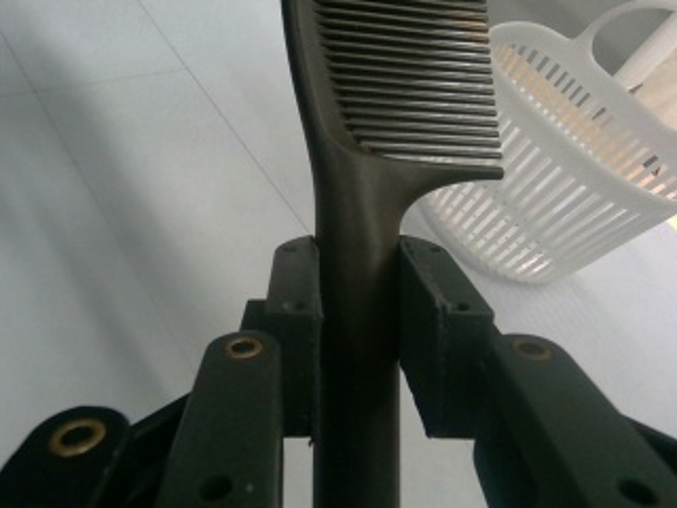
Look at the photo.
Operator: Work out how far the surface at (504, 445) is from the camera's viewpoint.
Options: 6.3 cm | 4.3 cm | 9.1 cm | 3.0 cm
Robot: 6.3 cm
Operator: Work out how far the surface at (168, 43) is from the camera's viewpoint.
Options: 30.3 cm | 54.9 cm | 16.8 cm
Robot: 30.3 cm
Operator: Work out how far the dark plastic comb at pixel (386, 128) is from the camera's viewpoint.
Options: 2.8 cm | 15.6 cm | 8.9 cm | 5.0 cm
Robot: 8.9 cm
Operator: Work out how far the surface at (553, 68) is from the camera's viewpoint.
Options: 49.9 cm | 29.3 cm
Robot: 29.3 cm
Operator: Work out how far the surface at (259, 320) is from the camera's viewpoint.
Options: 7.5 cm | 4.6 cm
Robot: 7.5 cm
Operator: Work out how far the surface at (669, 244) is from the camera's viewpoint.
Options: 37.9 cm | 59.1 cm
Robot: 37.9 cm
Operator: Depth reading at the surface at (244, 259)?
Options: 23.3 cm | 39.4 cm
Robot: 23.3 cm
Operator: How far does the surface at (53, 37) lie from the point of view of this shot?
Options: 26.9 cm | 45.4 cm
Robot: 26.9 cm
